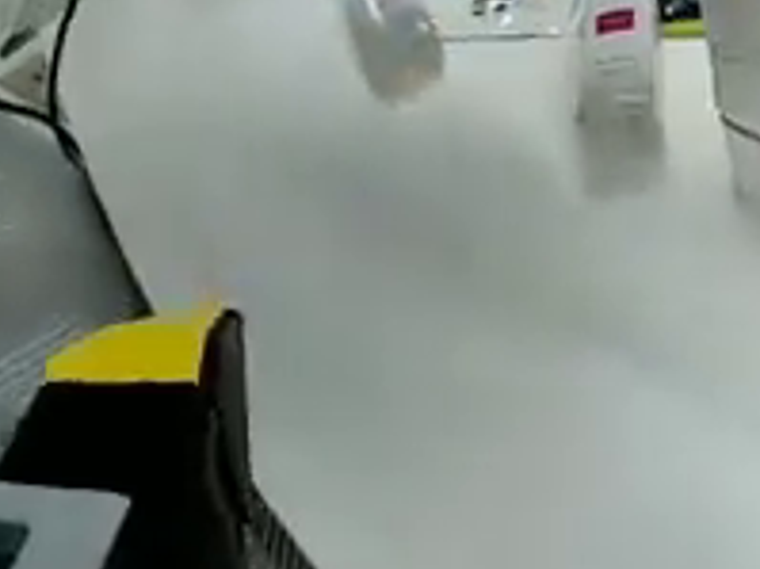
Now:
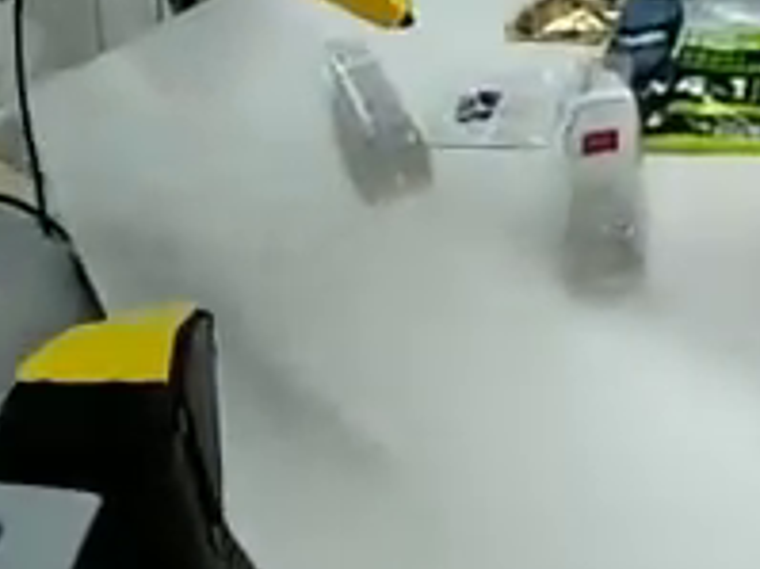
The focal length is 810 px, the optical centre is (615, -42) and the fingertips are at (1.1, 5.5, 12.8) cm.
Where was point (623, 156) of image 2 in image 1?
[639, 36]
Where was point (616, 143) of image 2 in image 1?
[632, 23]
